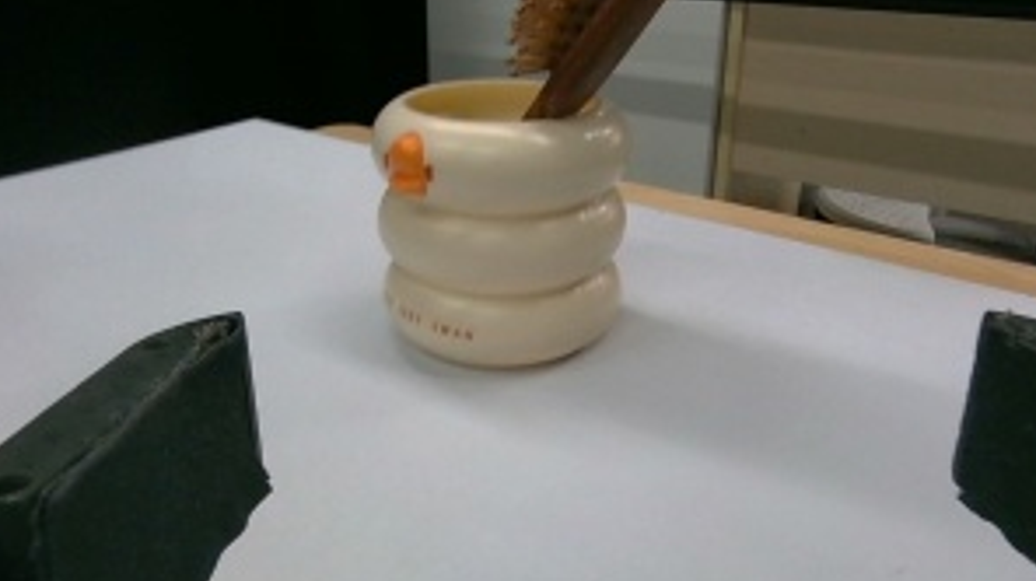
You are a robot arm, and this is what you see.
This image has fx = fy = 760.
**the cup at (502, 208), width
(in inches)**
~3.8 inches

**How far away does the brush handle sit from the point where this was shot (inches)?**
~10.5 inches

